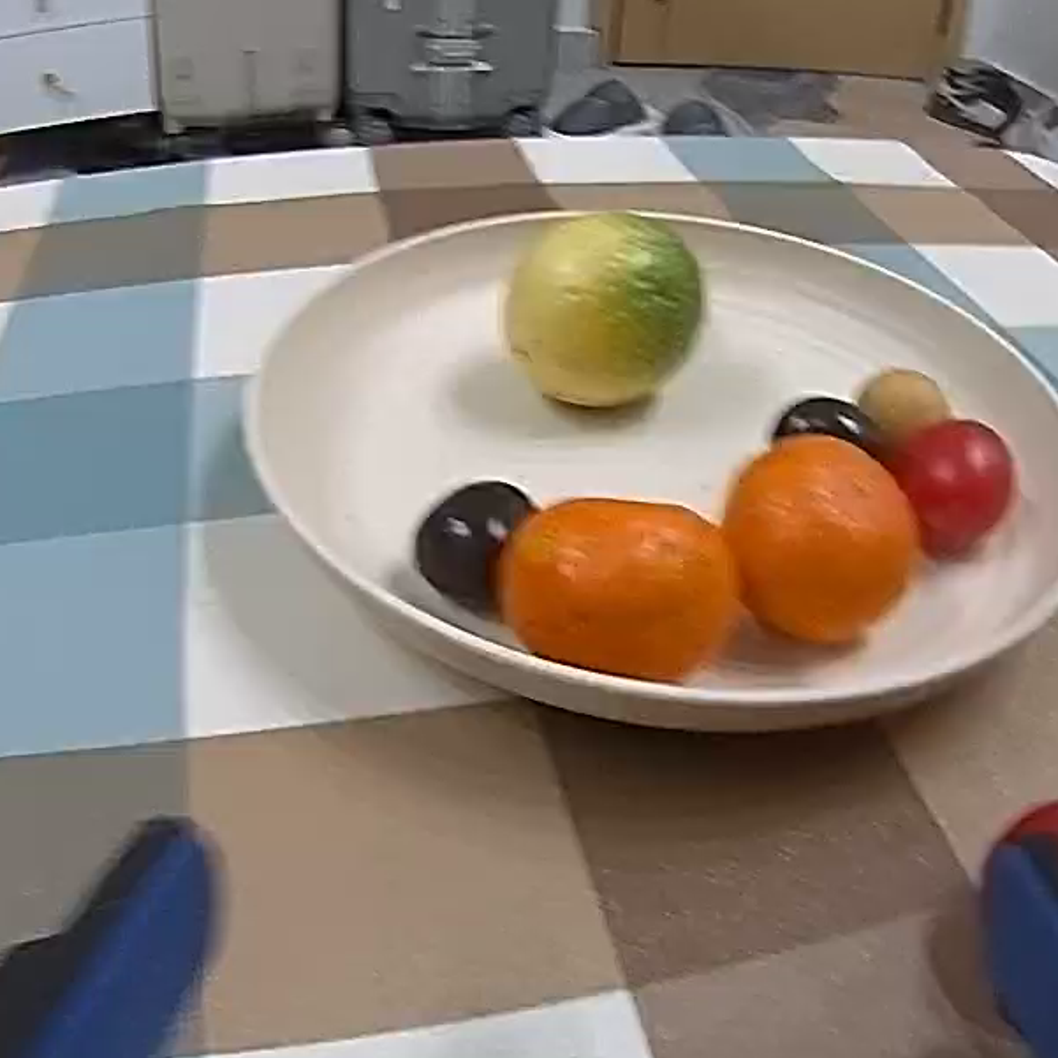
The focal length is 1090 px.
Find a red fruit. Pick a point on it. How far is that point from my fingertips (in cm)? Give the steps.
Where the fingertips would meet: at (594, 817), depth ≈ 13.1 cm
Red fruit: at (955, 470), depth ≈ 23.1 cm
Forward = object depth - fingertip depth = 23.1 - 13.1 = 10.0 cm
Right of the fingertips ≈ 8.0 cm
Down from the fingertips ≈ -4.9 cm
Distance = sqrt(forward^2 + right^2 + down^2) = sqrt(10.0^2 + 8.0^2 + (-4.9)^2) = 13.7 cm
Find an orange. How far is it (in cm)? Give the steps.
Pixel: (602, 581)
Edge pixels: (498, 574), (738, 601)
Span in pixels = sqrt((738 - 498)^2 + (601 - 574)^2) = 242 px
Actual span ≈ 4.2 cm
Distance from the camera = focal length * actual span / span in pixels = 1090 * 4.2 / 242 = 18.9 cm
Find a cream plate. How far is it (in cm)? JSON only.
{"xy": [386, 398], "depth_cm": 27.0}
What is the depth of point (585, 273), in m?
0.247
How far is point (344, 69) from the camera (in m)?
1.601
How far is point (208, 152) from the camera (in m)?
1.584
